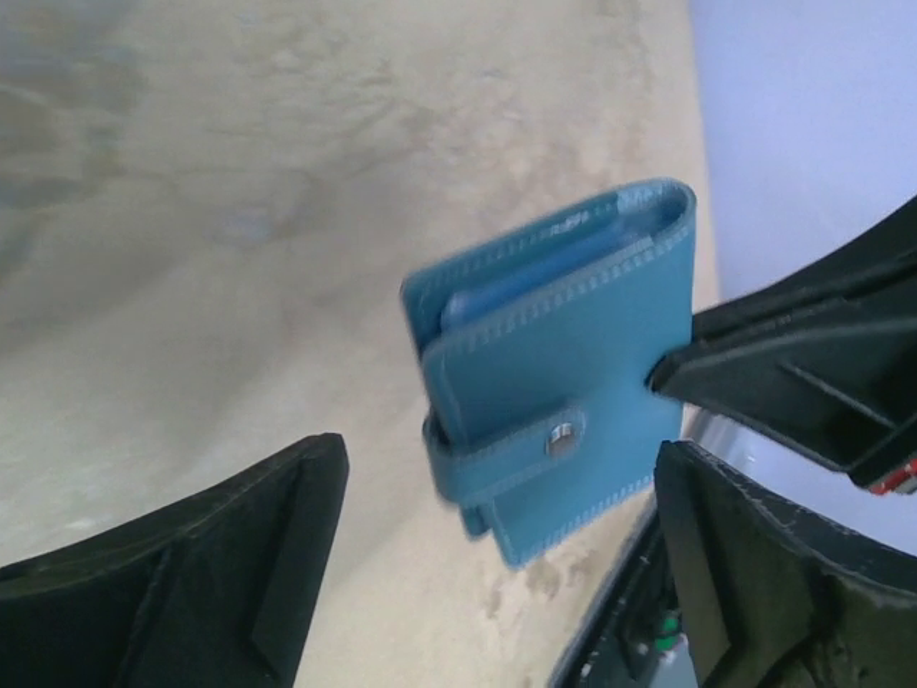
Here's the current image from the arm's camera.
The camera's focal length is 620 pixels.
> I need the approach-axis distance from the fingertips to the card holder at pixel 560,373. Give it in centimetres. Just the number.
1.8
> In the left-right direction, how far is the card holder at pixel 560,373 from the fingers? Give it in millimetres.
right: 15
